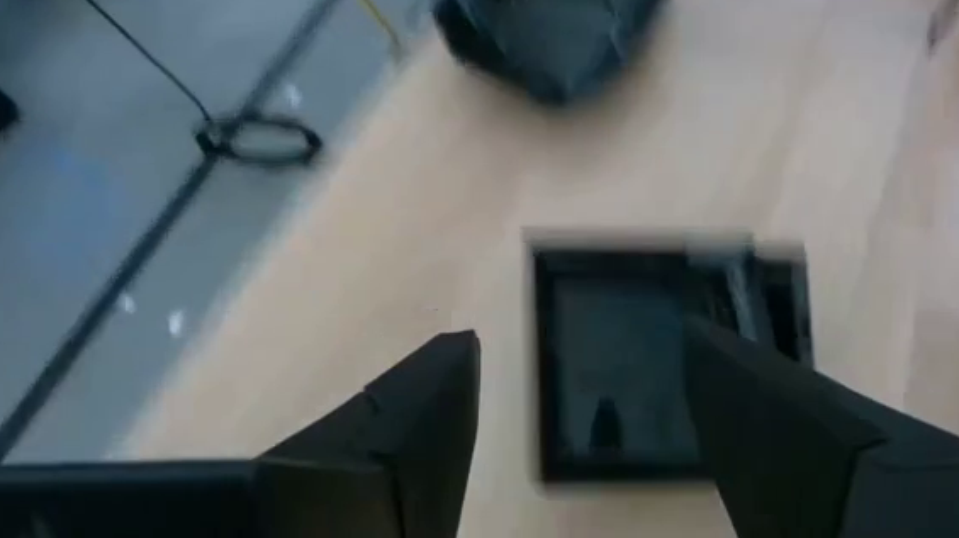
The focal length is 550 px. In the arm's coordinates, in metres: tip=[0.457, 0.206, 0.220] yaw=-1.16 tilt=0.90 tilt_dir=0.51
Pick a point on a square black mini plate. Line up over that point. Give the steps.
Square black mini plate: at (613, 338)
Where the gripper would land: (583, 398)
Error right in the image ≈ 0.009 m
Error up in the image ≈ 0.016 m
Image right, in the arm's axes = (cos(yaw), sin(yaw)) = (cos(-1.16), sin(-1.16)) = (0.399, -0.917)
Image up, in the arm's axes = (-sin(yaw), cos(yaw)) = (0.917, 0.399)
Move = error right × image right + error up × image up = 0.009 × (0.399, -0.917) + 0.016 × (0.917, 0.399) = (0.018, -0.002) m
Goal = tip + move = (0.457, 0.206) + (0.018, -0.002) = (0.475, 0.204) m
Distance to move = √(0.018² + (-0.002)²) = 0.018 m
Lined up already (within 0.02 m)? 0.018 < 0.02, so yes
